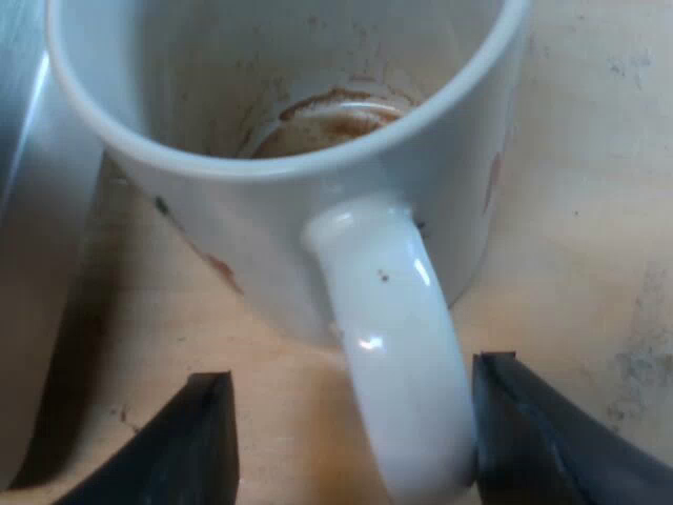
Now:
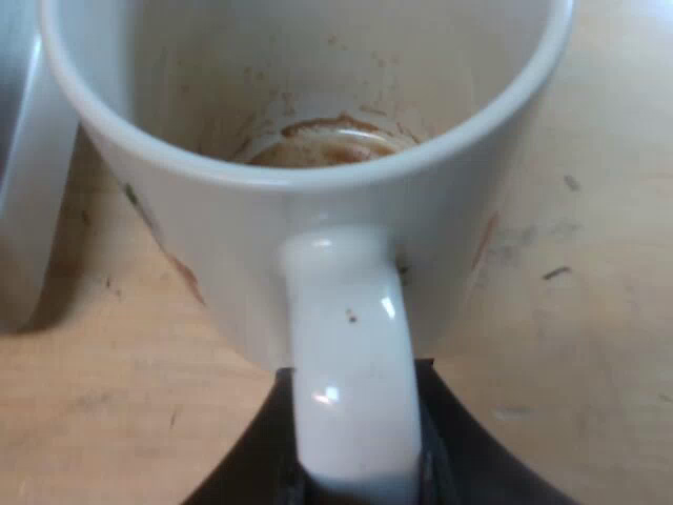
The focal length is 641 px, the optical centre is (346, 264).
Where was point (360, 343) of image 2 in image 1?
moved
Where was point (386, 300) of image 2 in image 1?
moved
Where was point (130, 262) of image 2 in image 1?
[152, 386]
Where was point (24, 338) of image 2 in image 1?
[18, 492]
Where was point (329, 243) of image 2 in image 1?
moved
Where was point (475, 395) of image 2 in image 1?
out of view
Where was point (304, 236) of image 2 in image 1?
moved
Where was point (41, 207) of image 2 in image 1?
[23, 333]
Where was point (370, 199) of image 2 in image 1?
moved
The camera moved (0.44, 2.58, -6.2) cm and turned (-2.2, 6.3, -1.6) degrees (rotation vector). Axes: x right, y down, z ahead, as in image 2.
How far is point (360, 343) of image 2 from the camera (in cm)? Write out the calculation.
Same point in image 1: it moved, so can't triangulate
Depth by eye ≈ 8.2 cm
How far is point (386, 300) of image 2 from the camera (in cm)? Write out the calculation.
Same point in image 1: it moved, so can't triangulate
Depth by eye ≈ 8.7 cm
